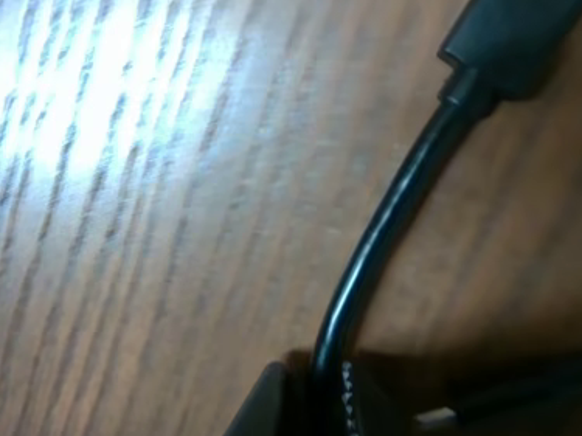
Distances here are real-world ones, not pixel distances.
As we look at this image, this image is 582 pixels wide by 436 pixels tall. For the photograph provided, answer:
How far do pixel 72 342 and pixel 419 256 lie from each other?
71mm

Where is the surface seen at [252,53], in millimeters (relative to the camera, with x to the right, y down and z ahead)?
(-7, -29, 89)

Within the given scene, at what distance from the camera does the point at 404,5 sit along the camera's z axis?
3.30 inches

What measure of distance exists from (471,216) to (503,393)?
0.117 feet

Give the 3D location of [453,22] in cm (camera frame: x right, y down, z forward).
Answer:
(2.8, -3.3, 8.3)

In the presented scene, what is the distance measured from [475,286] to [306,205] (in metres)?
0.035

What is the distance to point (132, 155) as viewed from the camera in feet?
0.311

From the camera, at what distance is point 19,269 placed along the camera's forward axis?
10.1 centimetres

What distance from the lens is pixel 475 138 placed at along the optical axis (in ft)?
0.284

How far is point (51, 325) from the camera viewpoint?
10.4 centimetres

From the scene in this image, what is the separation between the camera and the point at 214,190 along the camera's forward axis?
9.4 centimetres

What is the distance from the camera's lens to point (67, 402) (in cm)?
10.6

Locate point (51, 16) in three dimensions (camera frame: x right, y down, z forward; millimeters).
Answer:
(-42, -35, 90)

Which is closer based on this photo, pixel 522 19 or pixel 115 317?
pixel 522 19

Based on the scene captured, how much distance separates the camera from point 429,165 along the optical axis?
86 mm

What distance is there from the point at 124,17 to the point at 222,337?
6.1cm

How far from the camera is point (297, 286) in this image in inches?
3.77

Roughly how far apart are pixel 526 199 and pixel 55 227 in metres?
0.088
